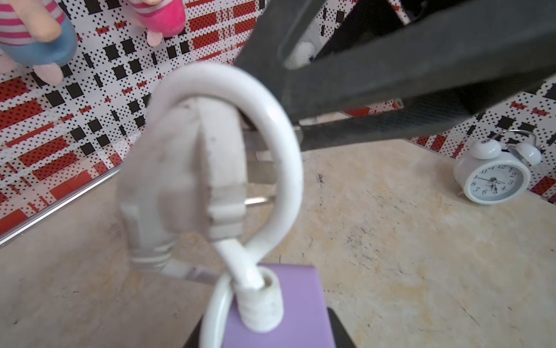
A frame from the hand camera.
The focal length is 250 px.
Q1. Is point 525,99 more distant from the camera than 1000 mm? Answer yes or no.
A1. No.

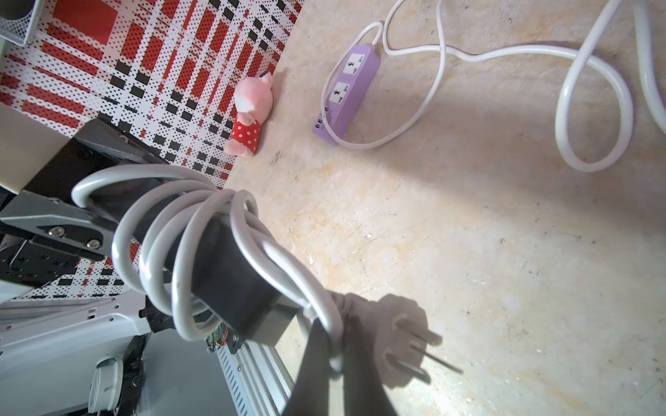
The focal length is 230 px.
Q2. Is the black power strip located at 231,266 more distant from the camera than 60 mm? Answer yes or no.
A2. Yes.

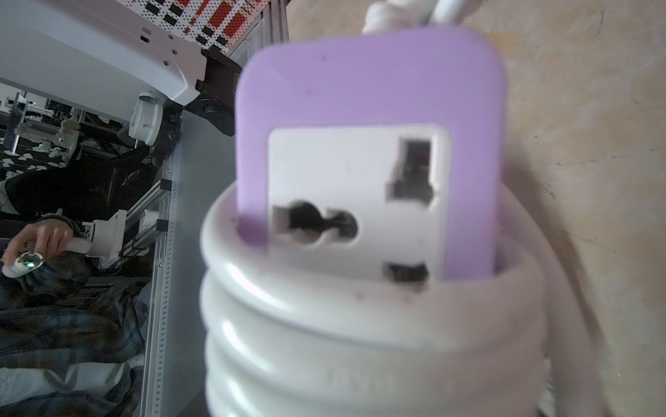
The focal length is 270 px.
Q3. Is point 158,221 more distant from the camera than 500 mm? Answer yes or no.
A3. Yes.

